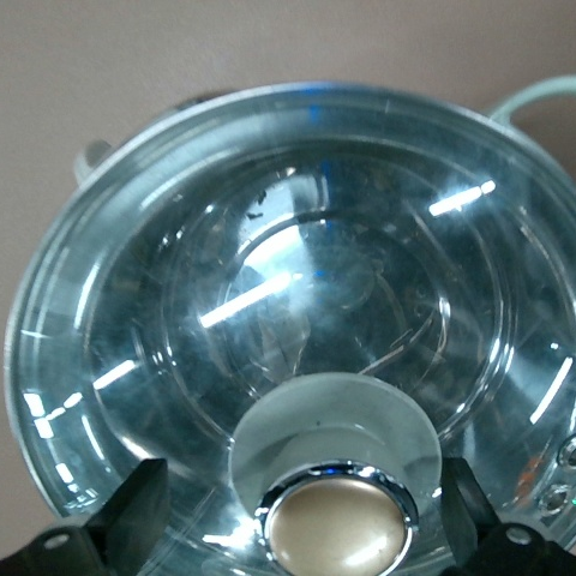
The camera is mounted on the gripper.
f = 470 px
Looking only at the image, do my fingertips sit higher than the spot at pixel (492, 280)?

No.

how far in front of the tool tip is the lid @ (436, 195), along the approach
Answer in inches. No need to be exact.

1 in from the fingertips.

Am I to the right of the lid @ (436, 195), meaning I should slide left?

no

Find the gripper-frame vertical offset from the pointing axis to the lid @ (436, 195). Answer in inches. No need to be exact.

Move the gripper 4 in up.

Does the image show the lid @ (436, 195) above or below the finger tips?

The lid @ (436, 195) appears above the finger tips in the image.

